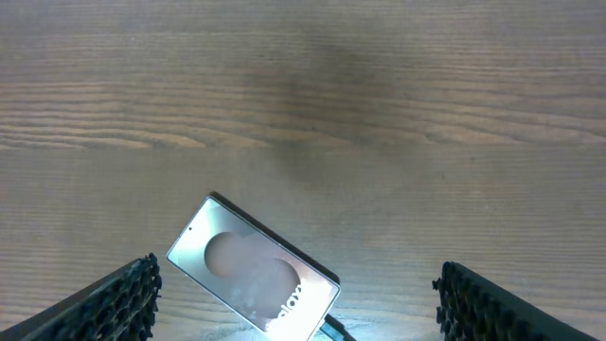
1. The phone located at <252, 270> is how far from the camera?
Roughly 301 mm.
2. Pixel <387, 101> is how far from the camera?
Roughly 341 mm.
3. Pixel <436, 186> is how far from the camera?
Roughly 322 mm.
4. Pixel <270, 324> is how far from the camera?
Roughly 292 mm.
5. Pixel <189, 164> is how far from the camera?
Roughly 332 mm.
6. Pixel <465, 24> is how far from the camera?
Roughly 358 mm.
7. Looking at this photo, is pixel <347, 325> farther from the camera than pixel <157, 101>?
Nope.
